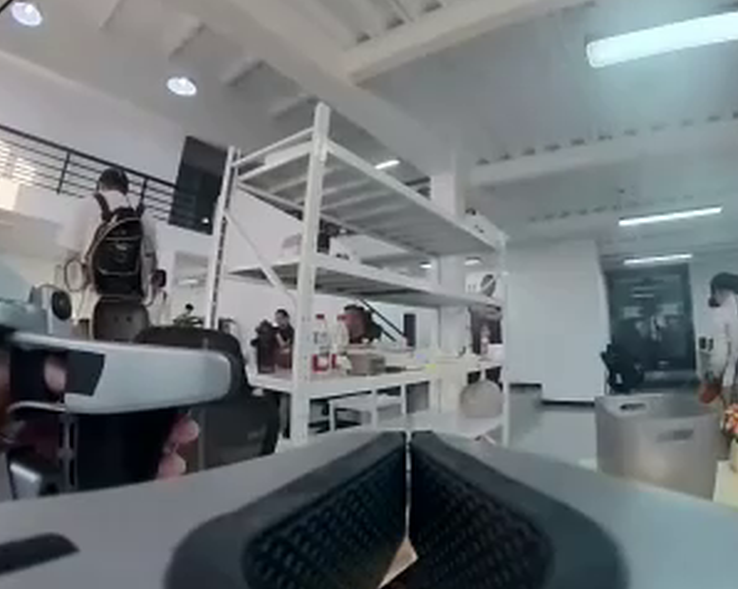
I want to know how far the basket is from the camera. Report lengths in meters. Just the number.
0.66
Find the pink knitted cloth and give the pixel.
Can't see any pink knitted cloth
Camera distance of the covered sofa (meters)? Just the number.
Covered sofa not visible
